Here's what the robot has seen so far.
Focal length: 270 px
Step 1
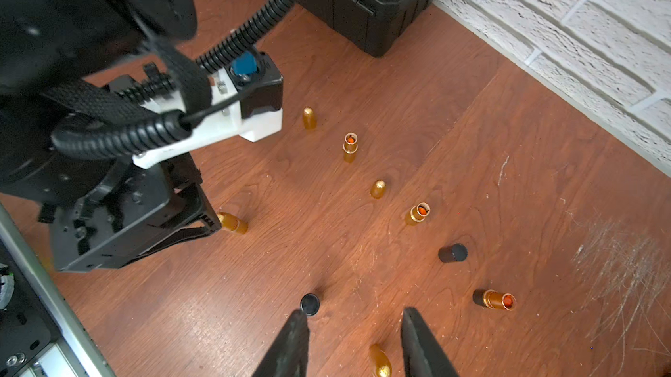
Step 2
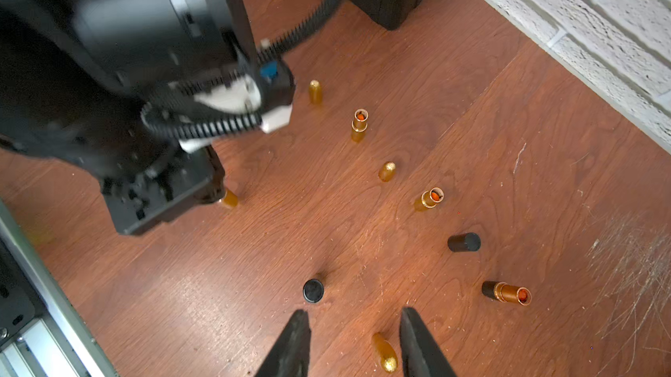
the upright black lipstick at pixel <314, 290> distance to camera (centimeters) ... 25
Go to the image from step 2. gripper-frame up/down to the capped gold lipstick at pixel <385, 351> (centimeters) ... down 17
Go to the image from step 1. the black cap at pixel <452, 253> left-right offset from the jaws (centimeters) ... right 11
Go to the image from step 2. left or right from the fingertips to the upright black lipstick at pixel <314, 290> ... left
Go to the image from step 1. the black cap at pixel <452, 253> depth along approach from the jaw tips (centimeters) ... 19
